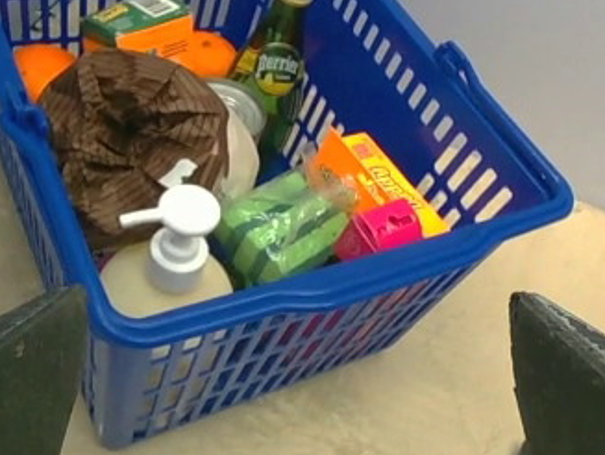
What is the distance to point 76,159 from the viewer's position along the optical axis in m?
0.400

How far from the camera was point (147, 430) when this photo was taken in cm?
44.8

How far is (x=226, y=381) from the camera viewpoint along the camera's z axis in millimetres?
432

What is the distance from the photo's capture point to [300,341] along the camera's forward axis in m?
0.429

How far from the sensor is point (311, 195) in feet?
1.482

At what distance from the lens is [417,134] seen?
0.503 meters

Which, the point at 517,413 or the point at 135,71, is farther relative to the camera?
the point at 517,413

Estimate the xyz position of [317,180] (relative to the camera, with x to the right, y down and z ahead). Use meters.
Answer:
(0.010, -0.030, 0.459)

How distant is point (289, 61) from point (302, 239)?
0.171 m

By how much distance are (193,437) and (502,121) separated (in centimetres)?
28.5

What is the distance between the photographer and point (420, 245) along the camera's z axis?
36.6cm

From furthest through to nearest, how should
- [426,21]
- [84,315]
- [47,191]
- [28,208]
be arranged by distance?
[426,21] → [28,208] → [47,191] → [84,315]

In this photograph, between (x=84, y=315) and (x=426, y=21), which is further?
(x=426, y=21)

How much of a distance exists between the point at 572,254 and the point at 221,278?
42.1 cm

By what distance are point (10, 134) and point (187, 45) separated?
0.821ft

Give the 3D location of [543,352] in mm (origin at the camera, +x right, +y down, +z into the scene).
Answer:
(42, 22, 125)

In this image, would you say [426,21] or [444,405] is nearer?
[444,405]

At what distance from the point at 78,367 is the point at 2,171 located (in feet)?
1.541

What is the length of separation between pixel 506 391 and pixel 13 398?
0.512 meters

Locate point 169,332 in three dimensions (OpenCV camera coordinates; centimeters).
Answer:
(-5.3, 4.2, 29.4)

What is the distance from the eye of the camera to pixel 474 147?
1.516ft

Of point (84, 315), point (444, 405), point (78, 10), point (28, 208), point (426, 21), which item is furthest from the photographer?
point (426, 21)

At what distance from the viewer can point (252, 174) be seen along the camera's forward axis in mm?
474
